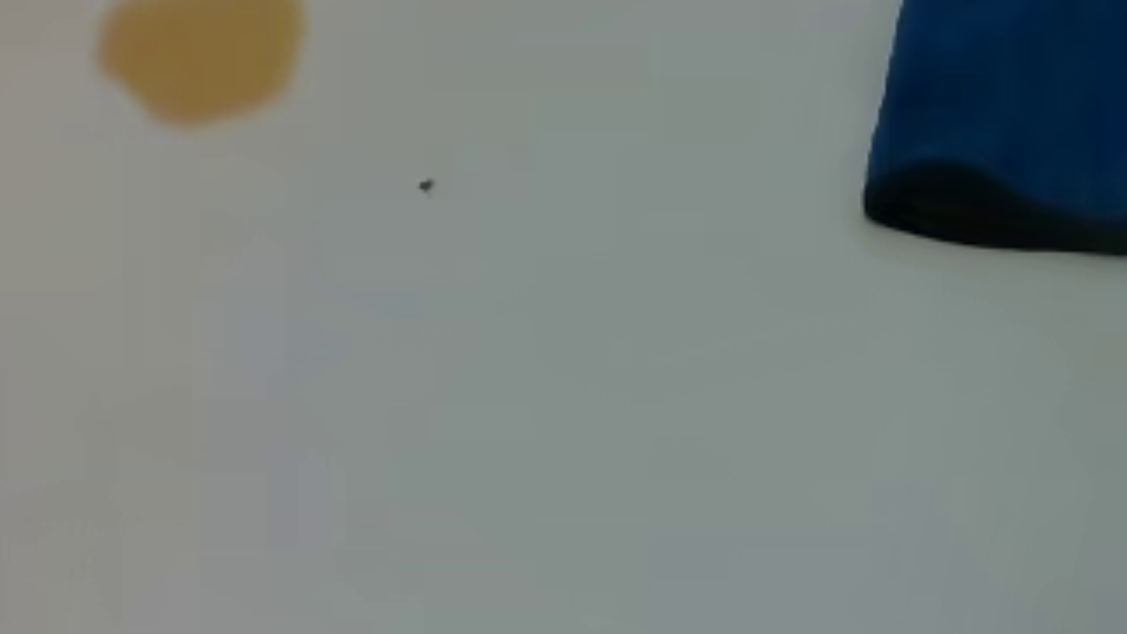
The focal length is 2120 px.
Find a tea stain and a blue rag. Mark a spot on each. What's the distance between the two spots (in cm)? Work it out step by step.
Tea stain: at (201, 43), depth: about 62.4 cm
Blue rag: at (1100, 99), depth: about 60.6 cm
Gap across the image: about 26.1 cm
Depth gap = 62.4 - 60.6 = 1.8 cm
Total distance = sqrt(gap across the image^2 + depth gap^2) = sqrt(26.1^2 + 1.8^2) = 26.2 cm
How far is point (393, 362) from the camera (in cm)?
56.6
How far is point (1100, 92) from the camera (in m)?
0.607
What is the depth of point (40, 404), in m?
0.559
